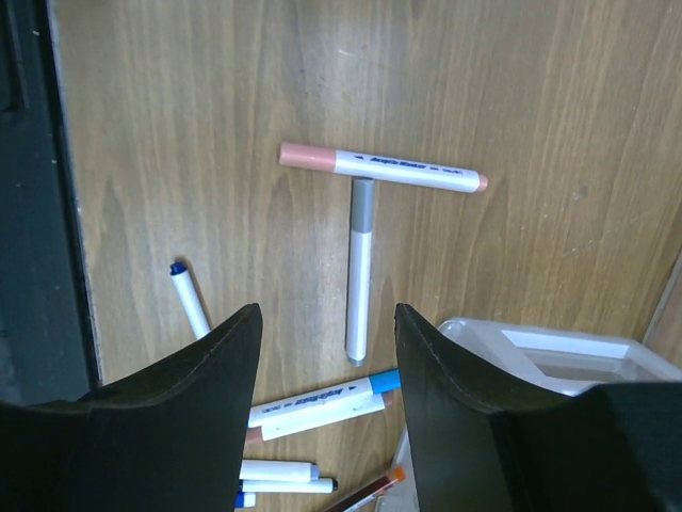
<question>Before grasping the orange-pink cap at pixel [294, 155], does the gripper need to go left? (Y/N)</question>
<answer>Y</answer>
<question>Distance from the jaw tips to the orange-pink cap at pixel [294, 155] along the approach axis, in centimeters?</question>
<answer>~11.0 cm</answer>
